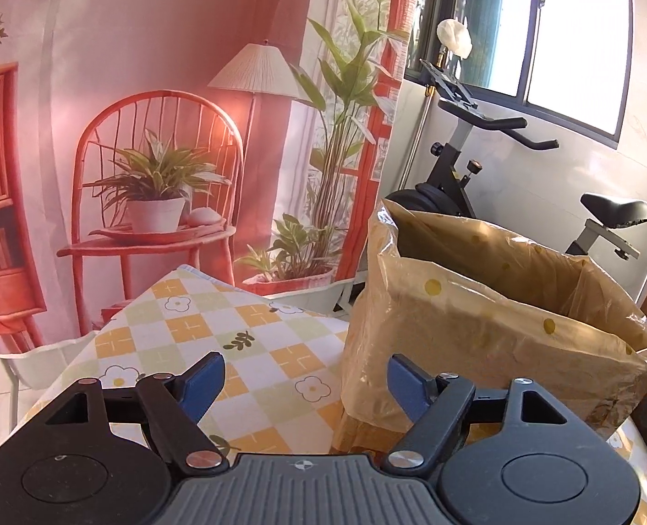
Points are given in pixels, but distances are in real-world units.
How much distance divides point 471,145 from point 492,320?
1378 millimetres

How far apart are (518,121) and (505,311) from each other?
80.3cm

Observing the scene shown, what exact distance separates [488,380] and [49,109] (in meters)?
0.797

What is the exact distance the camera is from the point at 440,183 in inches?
47.74

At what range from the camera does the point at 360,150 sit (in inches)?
39.59

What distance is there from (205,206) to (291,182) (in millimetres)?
248

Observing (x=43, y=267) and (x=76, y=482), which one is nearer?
(x=76, y=482)

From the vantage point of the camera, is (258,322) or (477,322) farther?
(258,322)

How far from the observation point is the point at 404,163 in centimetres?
157.8

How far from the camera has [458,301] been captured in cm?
20.0

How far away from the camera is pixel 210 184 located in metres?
0.771

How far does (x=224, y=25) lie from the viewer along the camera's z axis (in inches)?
23.35

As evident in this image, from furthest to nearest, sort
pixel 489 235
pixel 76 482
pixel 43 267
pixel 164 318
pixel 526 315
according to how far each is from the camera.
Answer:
pixel 43 267
pixel 164 318
pixel 489 235
pixel 526 315
pixel 76 482

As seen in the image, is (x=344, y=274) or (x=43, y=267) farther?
(x=344, y=274)

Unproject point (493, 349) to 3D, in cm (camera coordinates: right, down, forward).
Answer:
(11.5, 5.6, 20.5)

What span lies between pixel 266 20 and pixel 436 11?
126.8cm

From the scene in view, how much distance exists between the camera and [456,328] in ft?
0.675

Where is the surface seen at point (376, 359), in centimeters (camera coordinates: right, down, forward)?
(3.7, 6.7, 23.1)

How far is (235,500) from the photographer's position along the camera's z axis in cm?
4.6

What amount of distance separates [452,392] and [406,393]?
0.029m

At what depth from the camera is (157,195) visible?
0.703 metres

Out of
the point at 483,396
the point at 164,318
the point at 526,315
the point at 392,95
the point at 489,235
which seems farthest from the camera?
the point at 392,95

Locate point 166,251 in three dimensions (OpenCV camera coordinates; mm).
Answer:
(-382, -30, 776)
